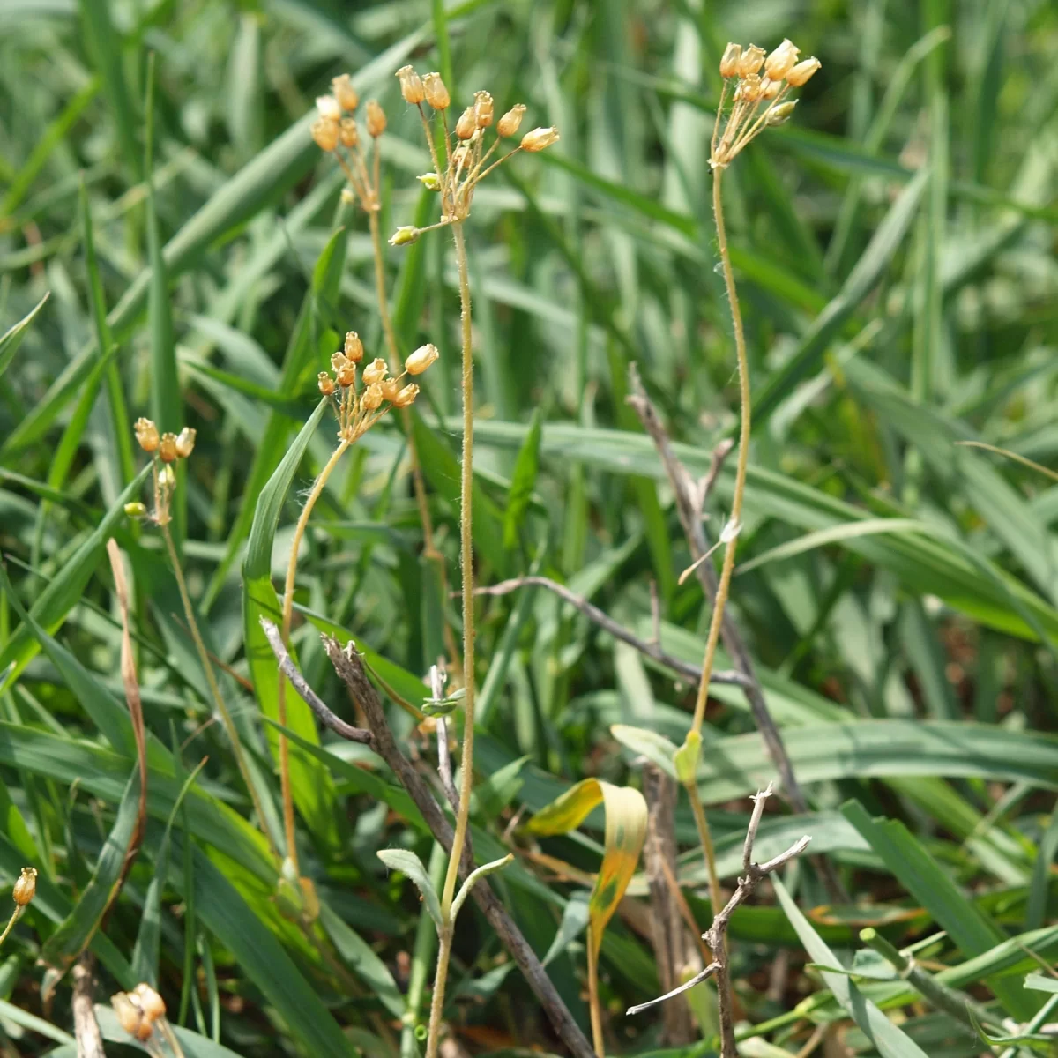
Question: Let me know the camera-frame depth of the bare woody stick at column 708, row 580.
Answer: The camera is 37.9cm from the bare woody stick at column 708, row 580.

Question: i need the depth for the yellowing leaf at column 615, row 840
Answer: Its depth is about 33.8cm.

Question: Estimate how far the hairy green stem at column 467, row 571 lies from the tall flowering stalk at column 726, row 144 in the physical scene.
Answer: The distance is about 8.2cm.

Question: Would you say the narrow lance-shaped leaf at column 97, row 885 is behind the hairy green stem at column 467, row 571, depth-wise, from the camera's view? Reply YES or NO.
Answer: YES

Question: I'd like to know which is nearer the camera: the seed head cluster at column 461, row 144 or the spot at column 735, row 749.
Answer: The seed head cluster at column 461, row 144 is nearer.

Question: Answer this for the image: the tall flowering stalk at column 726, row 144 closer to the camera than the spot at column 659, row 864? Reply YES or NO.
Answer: YES

